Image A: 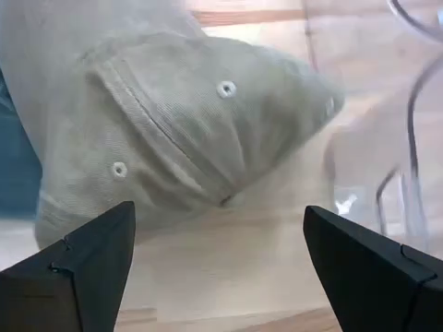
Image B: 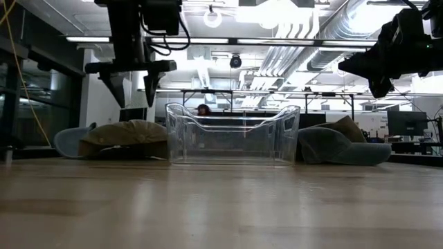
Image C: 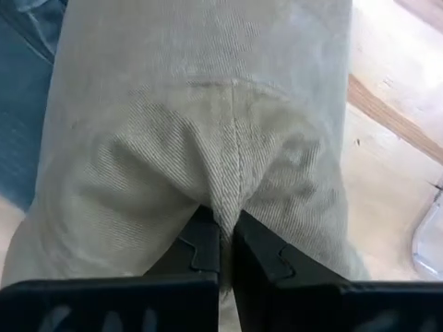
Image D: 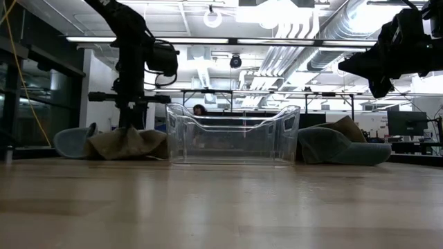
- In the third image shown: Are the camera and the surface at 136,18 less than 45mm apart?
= No.
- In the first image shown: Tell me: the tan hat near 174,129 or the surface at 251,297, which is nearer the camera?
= tan hat near 174,129
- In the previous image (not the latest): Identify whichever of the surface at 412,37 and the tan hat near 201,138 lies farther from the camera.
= surface at 412,37
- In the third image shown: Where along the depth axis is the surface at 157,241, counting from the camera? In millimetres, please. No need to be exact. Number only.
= 101
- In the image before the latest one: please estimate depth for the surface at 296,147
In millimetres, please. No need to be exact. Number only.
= 106
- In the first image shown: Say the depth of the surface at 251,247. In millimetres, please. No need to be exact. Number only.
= 226
